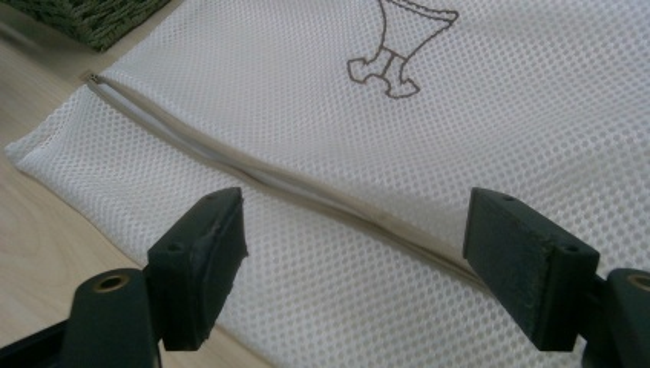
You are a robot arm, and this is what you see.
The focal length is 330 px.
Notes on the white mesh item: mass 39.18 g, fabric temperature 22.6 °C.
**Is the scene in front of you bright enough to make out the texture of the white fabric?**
Yes, there is enough light to see the mesh texture of the fabric clearly.

**Give me the depth of the zipper at (x=307, y=187).**
0.173 m

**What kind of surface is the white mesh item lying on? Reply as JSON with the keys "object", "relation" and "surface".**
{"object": "white mesh item", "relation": "on", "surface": "light wood-look surface"}

**Need depth of point (x=388, y=184) from the camera.**
0.167 m

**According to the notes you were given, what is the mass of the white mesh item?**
The white mesh item has a mass of 39.18 g.

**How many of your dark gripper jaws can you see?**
Two jaws

